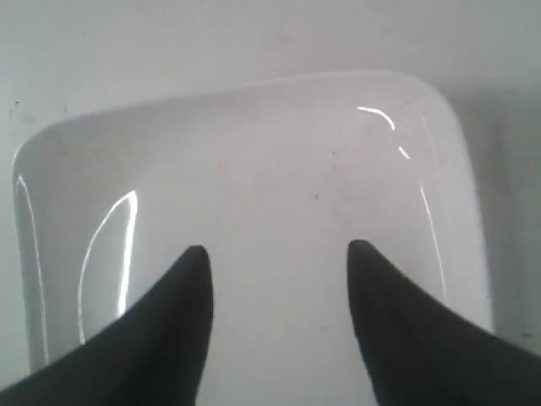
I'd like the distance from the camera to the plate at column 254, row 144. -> Roughly 22.9 centimetres
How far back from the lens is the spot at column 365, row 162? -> Roughly 21.4 centimetres
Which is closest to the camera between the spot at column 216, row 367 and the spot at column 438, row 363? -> The spot at column 438, row 363
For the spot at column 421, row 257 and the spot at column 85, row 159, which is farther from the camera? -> The spot at column 85, row 159
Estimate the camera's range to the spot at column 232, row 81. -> Roughly 23.5 centimetres
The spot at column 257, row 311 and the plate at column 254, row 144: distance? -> Roughly 9.1 centimetres
